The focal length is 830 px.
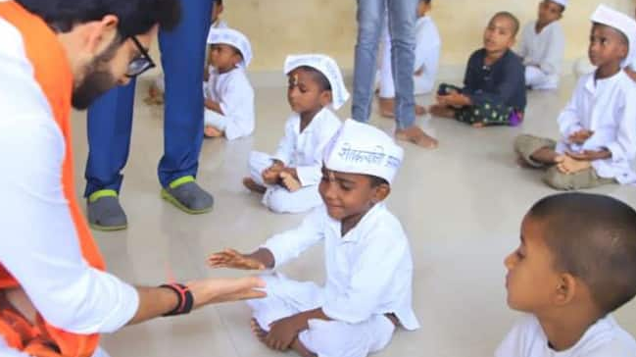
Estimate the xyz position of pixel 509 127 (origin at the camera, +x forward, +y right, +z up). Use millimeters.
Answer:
(4670, 1064, 287)

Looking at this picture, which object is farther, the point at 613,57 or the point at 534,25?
the point at 534,25

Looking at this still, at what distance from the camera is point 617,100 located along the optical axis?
12.1ft

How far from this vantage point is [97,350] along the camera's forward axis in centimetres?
210

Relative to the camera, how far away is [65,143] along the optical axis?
1464 mm

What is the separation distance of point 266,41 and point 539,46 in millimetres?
1838

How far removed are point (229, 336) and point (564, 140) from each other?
2.11m

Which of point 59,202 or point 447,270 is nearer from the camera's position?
point 59,202

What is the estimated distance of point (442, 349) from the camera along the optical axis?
235 centimetres

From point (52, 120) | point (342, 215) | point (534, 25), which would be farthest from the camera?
point (534, 25)

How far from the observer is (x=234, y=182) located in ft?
12.0

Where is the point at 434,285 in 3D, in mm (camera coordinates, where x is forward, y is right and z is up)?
(2725, 381, -351)

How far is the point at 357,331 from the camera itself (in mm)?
2204

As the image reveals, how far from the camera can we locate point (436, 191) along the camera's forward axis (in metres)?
3.58

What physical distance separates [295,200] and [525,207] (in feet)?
3.15

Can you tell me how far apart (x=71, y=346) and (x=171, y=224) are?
4.99ft

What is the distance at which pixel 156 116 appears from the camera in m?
4.59

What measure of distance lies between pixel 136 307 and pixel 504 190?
7.70 ft

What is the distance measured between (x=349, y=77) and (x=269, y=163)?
2.32 meters

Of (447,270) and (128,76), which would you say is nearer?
(128,76)

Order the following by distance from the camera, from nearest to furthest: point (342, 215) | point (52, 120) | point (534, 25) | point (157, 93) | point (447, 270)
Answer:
point (52, 120) < point (342, 215) < point (447, 270) < point (157, 93) < point (534, 25)

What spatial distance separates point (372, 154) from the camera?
88.2 inches

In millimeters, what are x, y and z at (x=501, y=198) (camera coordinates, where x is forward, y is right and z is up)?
(3543, 775, -85)
